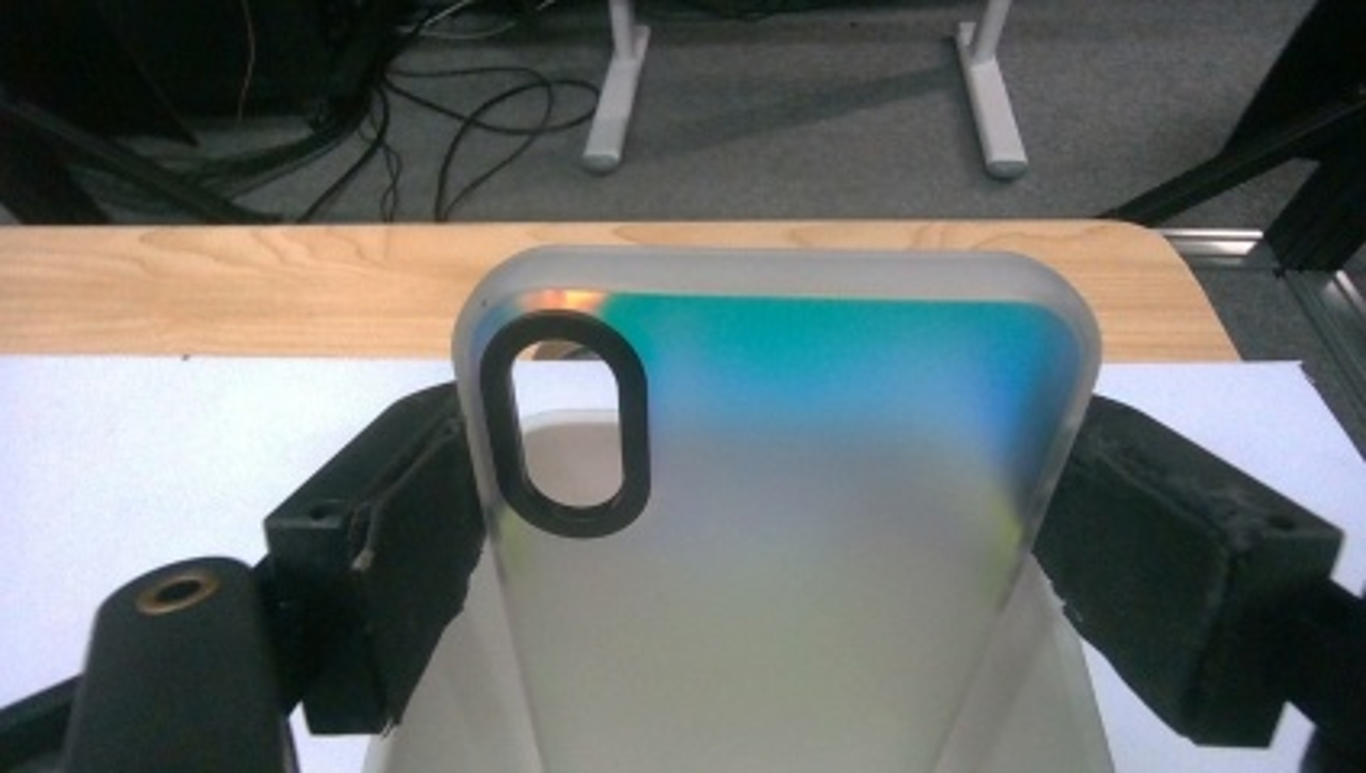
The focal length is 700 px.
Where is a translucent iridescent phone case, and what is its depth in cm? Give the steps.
Position in the image: (752, 603)
Opposite edges: (488, 510), (1042, 510)
Apparent size = 1042 - 488 = 554 px
Actual size ≈ 6.5 cm
Depth = focal length · actual size / apparent size = 700 · 6.5 / 554 = 8.2 cm
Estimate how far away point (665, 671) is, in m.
0.096
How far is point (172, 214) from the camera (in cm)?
130.3
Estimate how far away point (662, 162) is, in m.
1.377
